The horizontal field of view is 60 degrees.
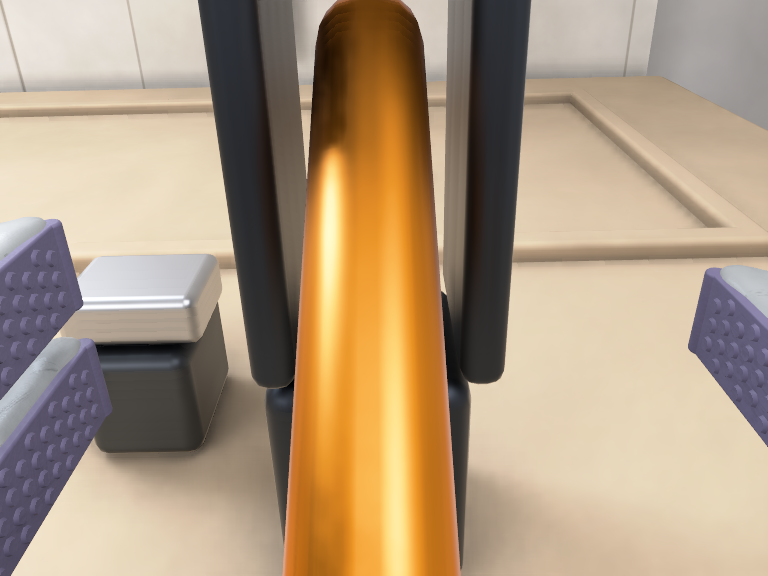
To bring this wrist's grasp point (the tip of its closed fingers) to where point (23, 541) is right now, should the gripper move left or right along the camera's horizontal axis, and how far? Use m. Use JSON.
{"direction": "left", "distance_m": 0.060}

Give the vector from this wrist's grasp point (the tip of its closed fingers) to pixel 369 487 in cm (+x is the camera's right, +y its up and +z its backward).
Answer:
(-0.4, -3.1, 1.2)

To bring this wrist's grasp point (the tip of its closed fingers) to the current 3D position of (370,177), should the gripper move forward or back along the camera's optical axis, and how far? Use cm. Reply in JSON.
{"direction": "forward", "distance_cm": 2.8}

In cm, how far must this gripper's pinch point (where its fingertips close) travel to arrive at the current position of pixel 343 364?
1.4

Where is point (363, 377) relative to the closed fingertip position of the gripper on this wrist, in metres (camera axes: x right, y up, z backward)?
(-0.006, -0.013, 0.000)

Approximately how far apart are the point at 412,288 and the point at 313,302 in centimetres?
2.2

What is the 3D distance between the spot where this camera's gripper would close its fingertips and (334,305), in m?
0.016

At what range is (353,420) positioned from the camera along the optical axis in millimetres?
128

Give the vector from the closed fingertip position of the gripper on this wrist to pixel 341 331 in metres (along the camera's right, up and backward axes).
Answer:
(-0.010, -0.004, -0.007)

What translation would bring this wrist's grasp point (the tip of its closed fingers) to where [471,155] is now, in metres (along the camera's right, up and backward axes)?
(0.023, 0.042, -0.051)

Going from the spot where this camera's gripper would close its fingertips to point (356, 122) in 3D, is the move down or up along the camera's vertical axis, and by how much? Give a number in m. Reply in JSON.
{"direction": "up", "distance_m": 0.048}

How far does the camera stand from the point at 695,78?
4.385ft

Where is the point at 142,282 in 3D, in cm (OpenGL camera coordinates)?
(-11.7, 0.3, -32.4)

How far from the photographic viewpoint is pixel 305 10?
116.5 cm

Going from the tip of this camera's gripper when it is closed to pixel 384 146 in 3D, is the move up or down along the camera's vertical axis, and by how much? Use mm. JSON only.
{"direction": "up", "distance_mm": 40}

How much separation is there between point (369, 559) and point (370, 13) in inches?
5.87

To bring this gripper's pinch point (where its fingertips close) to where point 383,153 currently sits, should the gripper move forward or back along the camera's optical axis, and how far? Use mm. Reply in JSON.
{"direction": "forward", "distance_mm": 32}

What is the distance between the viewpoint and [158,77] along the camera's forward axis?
1218mm

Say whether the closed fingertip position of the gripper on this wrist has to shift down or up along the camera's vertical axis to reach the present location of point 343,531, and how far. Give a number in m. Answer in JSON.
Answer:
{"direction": "down", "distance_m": 0.038}

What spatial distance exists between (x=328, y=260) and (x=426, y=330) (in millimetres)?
27
